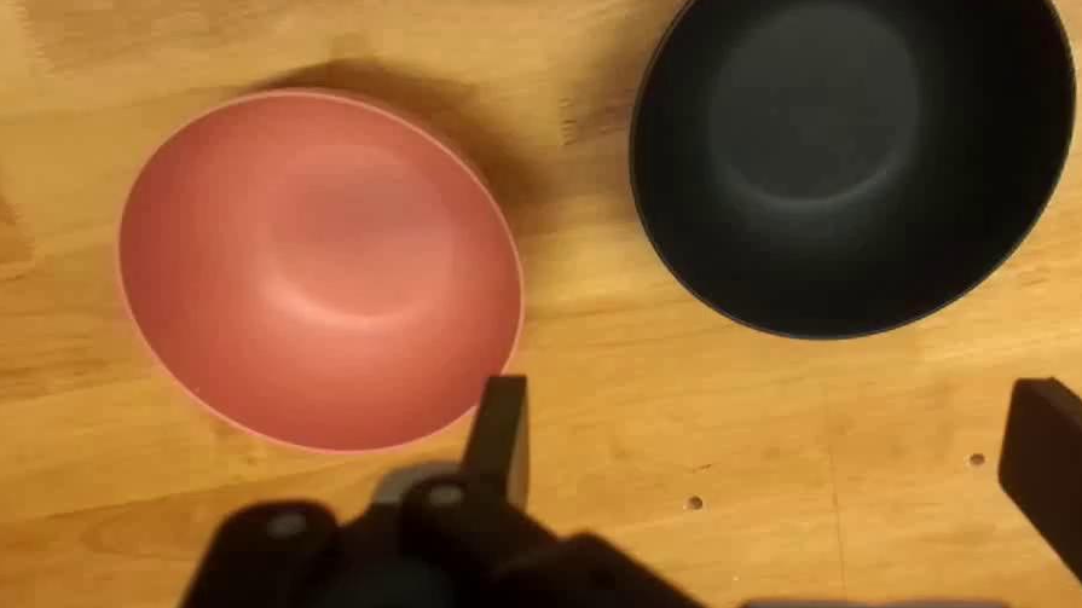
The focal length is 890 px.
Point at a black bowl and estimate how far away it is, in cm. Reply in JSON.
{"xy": [856, 105], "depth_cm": 39.7}
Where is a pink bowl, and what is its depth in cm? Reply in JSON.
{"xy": [319, 262], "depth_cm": 43.8}
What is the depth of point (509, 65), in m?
0.394
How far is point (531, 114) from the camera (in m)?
0.404
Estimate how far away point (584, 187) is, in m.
0.421
